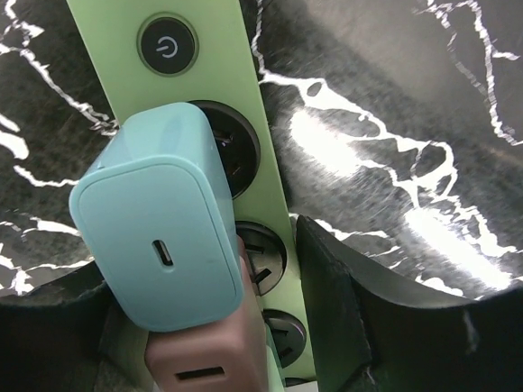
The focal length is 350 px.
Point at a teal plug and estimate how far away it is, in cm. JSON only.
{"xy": [163, 221], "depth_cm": 7.1}
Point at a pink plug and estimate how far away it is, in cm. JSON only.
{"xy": [208, 356], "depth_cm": 8.4}
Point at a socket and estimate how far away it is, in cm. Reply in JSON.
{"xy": [234, 59], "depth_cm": 9.9}
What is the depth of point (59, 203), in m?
0.152
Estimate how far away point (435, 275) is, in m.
0.180
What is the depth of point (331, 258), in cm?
9.8
